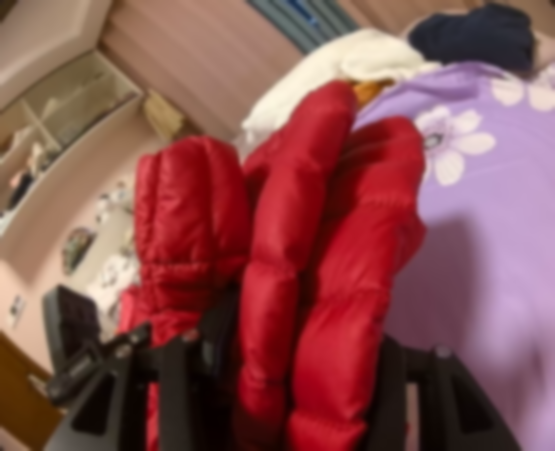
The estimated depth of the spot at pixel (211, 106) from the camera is 141cm.
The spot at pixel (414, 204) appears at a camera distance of 7cm.
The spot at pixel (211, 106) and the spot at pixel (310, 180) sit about 161cm from each other.
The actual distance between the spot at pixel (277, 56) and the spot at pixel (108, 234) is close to 136cm.
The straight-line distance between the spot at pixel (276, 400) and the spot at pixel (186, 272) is 6cm.
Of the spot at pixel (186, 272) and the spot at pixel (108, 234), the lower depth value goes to the spot at pixel (186, 272).
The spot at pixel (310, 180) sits 7cm from the camera.
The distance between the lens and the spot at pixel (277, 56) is 102cm.
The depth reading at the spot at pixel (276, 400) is 6cm.
